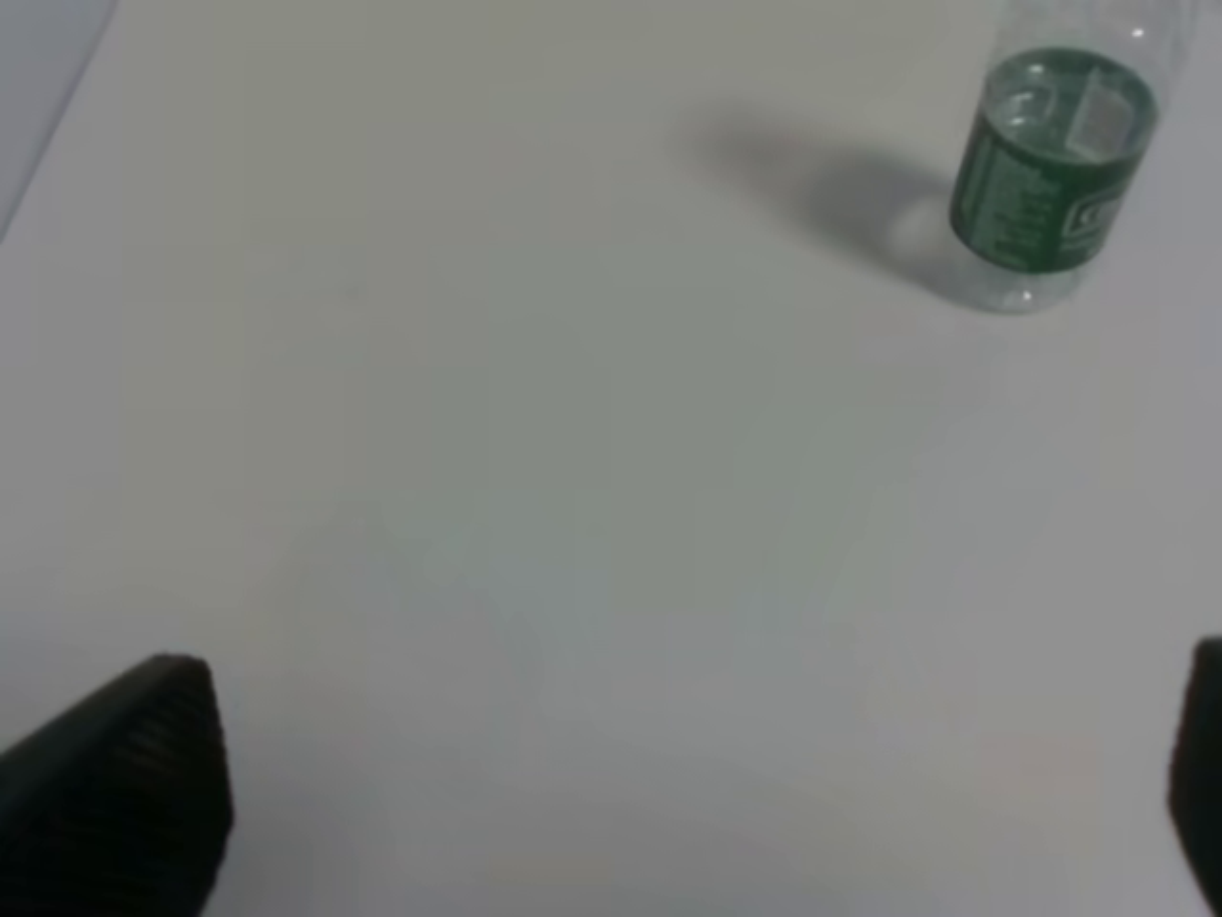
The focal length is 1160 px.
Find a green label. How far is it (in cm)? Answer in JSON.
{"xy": [1066, 119], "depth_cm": 38.1}
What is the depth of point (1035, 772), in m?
0.34
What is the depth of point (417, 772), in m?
0.34
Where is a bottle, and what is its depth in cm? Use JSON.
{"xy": [1083, 71], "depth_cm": 37.5}
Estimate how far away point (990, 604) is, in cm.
37.4
